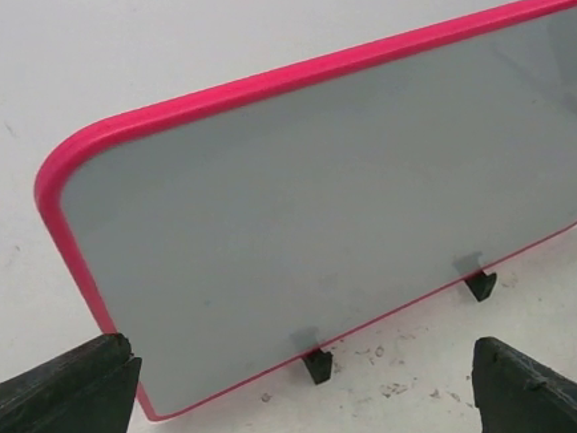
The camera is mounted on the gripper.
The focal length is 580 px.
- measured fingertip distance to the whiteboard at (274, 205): 8.8 centimeters.
